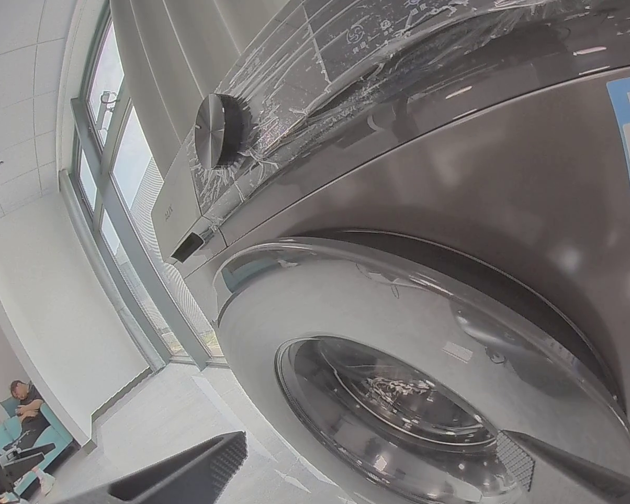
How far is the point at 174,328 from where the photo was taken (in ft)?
7.663

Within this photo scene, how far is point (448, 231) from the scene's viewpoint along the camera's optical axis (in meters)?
0.134

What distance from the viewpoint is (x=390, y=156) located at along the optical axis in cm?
13.8

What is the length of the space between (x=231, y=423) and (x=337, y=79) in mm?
1590

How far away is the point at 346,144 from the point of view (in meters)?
0.150

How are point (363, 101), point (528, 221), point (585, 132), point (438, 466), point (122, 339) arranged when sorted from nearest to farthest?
1. point (585, 132)
2. point (528, 221)
3. point (363, 101)
4. point (438, 466)
5. point (122, 339)

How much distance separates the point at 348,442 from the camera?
0.365 meters

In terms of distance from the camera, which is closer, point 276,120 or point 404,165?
point 404,165

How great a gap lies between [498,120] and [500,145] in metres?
0.011

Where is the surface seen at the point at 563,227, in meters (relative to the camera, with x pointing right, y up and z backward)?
(0.112, 0.016, -0.093)

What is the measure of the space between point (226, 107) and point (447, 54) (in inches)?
6.00

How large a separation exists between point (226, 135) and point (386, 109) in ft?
0.389

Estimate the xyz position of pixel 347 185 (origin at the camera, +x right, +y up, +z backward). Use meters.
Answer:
(0.019, 0.040, -0.163)

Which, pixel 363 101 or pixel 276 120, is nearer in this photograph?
pixel 363 101

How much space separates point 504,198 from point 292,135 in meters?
0.125

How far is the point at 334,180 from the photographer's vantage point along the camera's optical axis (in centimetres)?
16.7

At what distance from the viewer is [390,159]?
0.456 feet

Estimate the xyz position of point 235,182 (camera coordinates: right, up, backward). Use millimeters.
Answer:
(-64, 56, -220)

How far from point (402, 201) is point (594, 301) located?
117mm

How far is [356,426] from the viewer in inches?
14.83

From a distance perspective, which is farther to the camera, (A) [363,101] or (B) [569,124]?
(A) [363,101]

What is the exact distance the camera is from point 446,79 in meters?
0.104

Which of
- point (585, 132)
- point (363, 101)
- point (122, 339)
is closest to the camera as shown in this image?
point (585, 132)
